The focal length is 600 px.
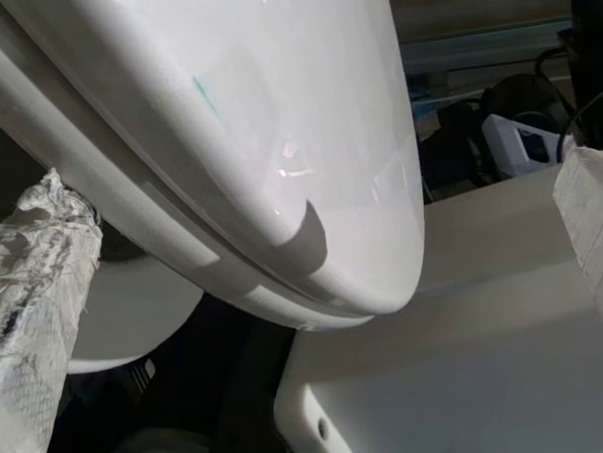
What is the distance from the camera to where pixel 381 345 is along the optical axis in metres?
0.326

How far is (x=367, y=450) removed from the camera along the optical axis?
1.111 feet

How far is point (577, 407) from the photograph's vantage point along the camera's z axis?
320 mm

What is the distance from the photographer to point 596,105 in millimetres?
570

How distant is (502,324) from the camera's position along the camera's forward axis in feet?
1.008

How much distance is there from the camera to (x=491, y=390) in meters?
0.319

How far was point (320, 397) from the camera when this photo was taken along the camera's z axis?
0.325 metres
